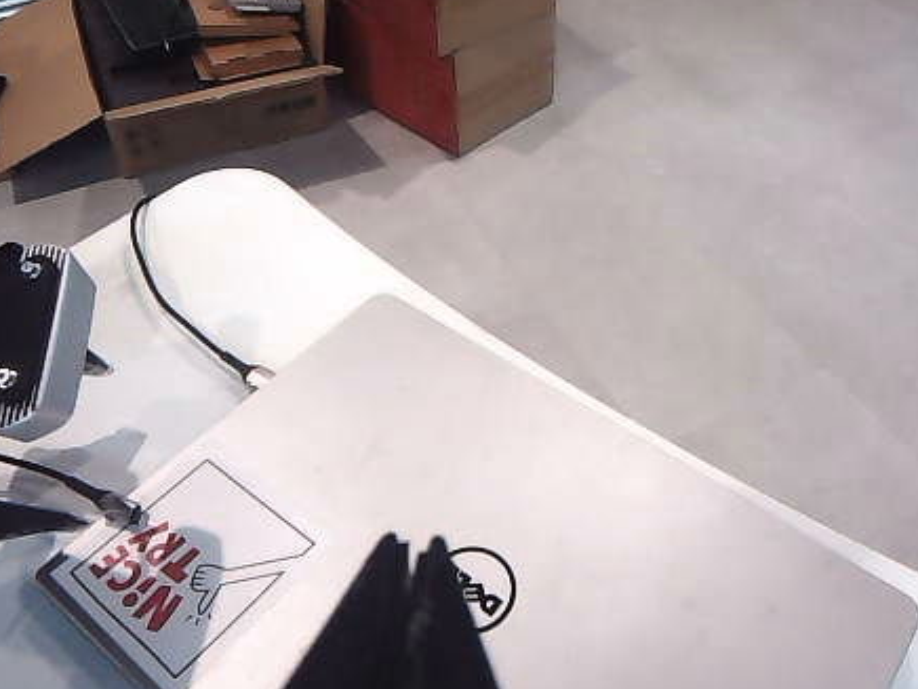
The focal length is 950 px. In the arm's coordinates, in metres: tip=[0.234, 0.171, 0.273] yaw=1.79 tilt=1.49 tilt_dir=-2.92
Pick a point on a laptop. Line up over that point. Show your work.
Laptop: at (664, 548)
Where the gripper would land: below the image
Gap right in the image ≈ 0.086 m
Gap up in the image ≈ 0.209 m
Image right, in the arm's axes = (cos(yaw), sin(yaw)) = (cos(1.79), sin(1.79)) = (-0.217, 0.976)
Image up, in the arm's axes = (-sin(yaw), cos(yaw)) = (-0.976, -0.217)
Move = gap right · image right + gap up · image up = 0.086 · (-0.217, 0.976) + 0.209 · (-0.976, -0.217) = (-0.223, 0.039) m
Goal = tip + move = (0.234, 0.171) + (-0.223, 0.039) = (0.011, 0.210) m
Length of the move = √((-0.223)² + 0.039²) = 0.226 m
Already lined up (within 0.02 m)? 0.226 ≥ 0.02, so no
